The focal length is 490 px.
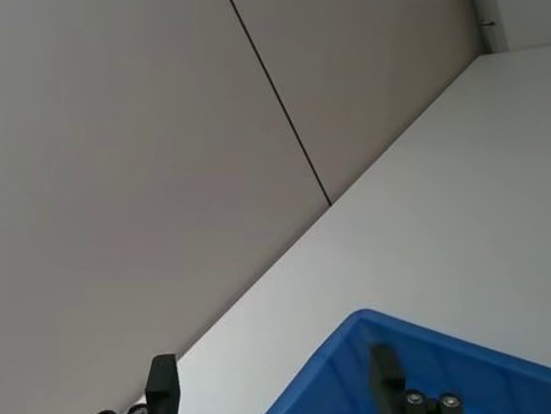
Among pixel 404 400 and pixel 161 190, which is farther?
pixel 161 190

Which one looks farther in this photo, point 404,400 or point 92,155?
point 92,155

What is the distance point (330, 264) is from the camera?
1.899 feet

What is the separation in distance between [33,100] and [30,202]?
0.309 feet

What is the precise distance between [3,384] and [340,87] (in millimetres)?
533

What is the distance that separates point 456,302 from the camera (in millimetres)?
454

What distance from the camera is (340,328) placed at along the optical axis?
0.386 metres

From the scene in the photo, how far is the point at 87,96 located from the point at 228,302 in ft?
0.947

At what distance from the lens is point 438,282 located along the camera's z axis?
484 mm

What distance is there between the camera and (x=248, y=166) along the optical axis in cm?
59.8

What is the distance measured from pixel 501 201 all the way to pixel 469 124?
201 millimetres

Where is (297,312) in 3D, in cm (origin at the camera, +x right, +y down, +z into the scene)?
(2.3, 11.4, 53.8)

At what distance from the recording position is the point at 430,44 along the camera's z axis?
2.609 feet

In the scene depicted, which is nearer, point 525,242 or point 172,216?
point 525,242

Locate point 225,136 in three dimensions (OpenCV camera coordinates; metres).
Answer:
(-0.059, -0.082, 0.572)

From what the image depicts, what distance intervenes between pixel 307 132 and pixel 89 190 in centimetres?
29.8

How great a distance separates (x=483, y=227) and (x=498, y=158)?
129 millimetres

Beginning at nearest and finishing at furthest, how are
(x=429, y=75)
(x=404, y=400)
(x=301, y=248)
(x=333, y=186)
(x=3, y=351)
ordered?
(x=404, y=400)
(x=3, y=351)
(x=301, y=248)
(x=333, y=186)
(x=429, y=75)

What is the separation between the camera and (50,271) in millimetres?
461

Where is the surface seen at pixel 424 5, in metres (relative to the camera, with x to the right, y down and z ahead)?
(0.231, -0.314, 0.772)

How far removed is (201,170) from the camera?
556mm

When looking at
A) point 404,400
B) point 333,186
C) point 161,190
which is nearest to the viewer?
point 404,400

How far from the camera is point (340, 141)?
694 millimetres
